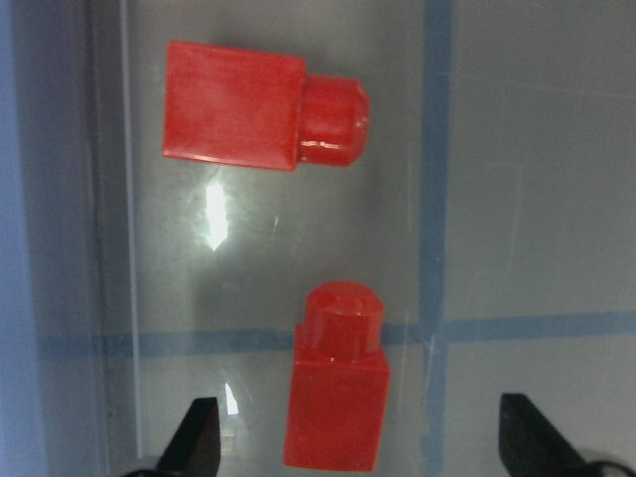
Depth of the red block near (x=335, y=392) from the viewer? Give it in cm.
14.7 centimetres
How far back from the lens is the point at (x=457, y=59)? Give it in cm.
16.3 centimetres
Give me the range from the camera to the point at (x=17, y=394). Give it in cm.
13.6 centimetres
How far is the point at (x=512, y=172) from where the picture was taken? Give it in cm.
17.3 centimetres
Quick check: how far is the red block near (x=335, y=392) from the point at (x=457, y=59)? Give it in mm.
122 millimetres
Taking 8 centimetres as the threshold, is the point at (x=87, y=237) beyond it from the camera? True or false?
True
